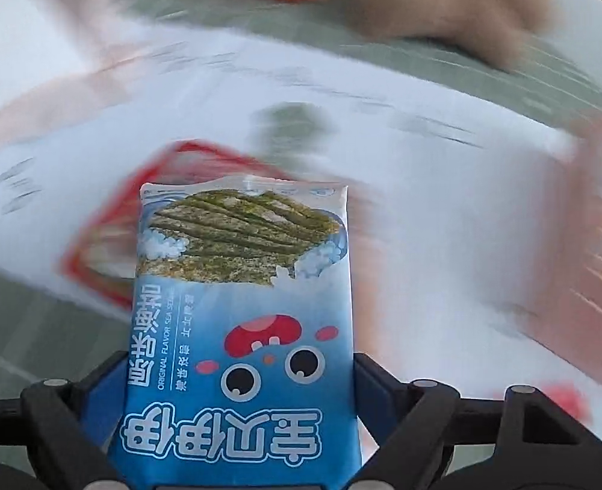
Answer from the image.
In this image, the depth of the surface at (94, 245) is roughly 241mm.
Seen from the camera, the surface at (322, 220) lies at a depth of 147mm.
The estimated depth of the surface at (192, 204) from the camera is 145mm.
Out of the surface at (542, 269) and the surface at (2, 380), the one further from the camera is the surface at (542, 269).
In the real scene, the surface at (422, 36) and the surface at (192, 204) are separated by 393mm, point to point.
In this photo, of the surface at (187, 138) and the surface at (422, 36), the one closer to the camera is the surface at (187, 138).
